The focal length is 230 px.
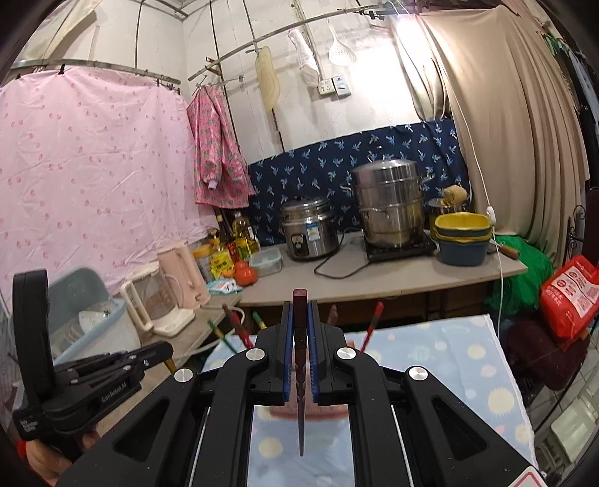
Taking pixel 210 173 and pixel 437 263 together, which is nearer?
pixel 437 263

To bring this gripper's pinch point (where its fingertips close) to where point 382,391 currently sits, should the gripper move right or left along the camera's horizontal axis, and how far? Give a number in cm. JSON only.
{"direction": "right", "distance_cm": 2.3}

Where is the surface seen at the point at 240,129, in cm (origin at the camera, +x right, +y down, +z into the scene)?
(-38.2, -76.5, 127.4)

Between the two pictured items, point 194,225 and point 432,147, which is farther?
point 194,225

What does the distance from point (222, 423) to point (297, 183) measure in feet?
4.072

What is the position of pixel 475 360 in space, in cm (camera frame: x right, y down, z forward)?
(36.5, 22.7, 34.4)

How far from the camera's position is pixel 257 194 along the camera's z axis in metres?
1.305

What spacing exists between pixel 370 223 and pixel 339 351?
83.0 cm

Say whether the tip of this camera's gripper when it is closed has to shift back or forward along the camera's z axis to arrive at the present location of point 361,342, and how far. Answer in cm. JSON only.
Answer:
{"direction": "forward", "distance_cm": 39.6}

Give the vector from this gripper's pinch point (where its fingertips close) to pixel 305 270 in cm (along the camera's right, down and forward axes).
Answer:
(1.6, 4.0, 84.0)

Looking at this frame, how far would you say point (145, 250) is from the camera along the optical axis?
32.77 inches

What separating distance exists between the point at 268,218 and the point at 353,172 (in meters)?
0.654

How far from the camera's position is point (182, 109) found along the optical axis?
1.043m

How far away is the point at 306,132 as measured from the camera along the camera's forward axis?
120.2cm

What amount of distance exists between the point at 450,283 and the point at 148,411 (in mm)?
755

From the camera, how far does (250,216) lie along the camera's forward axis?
4.558 feet

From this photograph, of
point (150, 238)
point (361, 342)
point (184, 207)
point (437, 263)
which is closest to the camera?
point (361, 342)

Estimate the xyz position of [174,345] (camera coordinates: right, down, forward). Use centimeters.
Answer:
(-37.8, 27.7, 57.7)

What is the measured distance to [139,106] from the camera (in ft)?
2.481

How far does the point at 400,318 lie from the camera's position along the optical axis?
0.828m

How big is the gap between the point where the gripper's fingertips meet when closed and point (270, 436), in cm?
37.0

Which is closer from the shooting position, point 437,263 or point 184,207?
point 437,263

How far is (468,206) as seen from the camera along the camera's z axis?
2.934 feet

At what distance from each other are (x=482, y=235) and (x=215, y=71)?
5.470 ft

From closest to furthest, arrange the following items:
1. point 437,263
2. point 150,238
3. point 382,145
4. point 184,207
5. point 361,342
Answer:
point 361,342 < point 437,263 < point 150,238 < point 382,145 < point 184,207

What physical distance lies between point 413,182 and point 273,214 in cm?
82.3

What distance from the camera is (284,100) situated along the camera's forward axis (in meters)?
1.155
